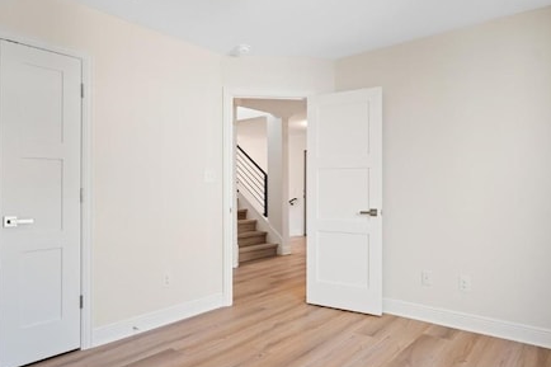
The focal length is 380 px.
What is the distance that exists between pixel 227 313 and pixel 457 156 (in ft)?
8.43

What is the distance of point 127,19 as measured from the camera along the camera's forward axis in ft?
10.4

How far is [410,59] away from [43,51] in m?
2.96

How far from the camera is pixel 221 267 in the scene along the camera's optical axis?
3888 millimetres

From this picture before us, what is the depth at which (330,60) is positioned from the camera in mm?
3973

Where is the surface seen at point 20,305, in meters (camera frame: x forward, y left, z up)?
(2.70, 1.70, -0.82)

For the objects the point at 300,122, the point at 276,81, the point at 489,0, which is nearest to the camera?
the point at 489,0

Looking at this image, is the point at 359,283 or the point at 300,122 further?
the point at 300,122

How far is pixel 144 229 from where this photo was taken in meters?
3.33

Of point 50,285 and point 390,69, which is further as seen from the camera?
point 390,69

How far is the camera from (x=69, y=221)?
292 cm

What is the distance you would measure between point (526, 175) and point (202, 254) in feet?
9.65

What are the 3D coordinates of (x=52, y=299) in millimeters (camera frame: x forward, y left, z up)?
(2840, 1571, -824)

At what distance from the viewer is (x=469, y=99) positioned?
121 inches

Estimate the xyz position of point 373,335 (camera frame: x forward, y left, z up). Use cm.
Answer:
(300, -81, -125)

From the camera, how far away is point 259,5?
2833 millimetres

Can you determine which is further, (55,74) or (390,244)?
(390,244)

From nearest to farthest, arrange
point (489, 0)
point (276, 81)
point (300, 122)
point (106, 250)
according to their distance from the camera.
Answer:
point (489, 0) < point (106, 250) < point (276, 81) < point (300, 122)

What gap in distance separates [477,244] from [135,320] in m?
2.93

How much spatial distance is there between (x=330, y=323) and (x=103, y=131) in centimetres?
248

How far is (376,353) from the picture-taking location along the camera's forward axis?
8.77ft

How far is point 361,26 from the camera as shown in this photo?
3122 mm

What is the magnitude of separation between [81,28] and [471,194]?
3.34 m
